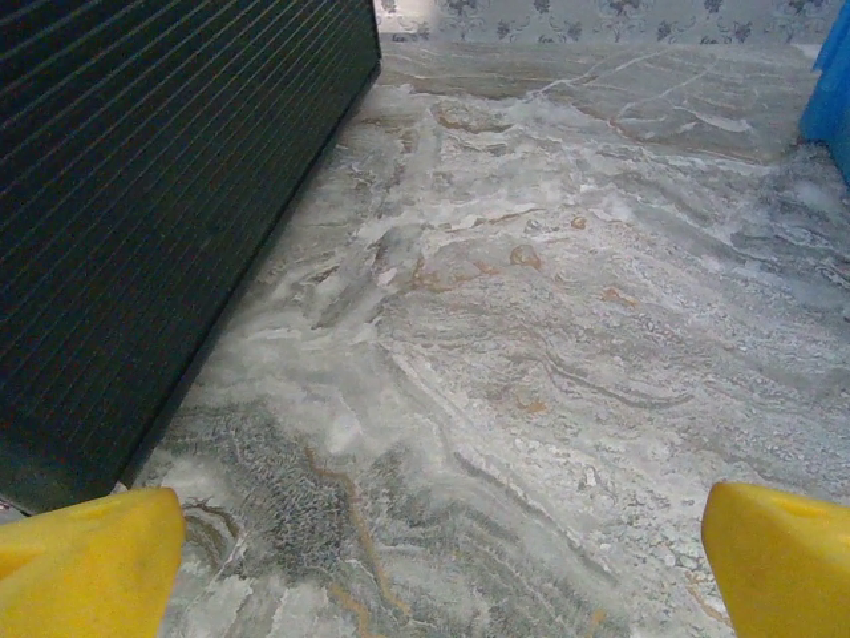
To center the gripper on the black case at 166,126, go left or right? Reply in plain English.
Measured against the claw, the black case at 166,126 lies left.
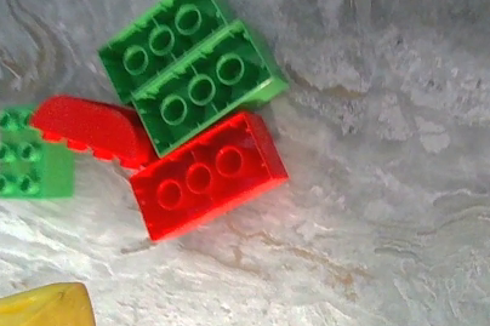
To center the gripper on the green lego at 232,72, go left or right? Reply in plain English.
Measured against the claw, the green lego at 232,72 lies left.
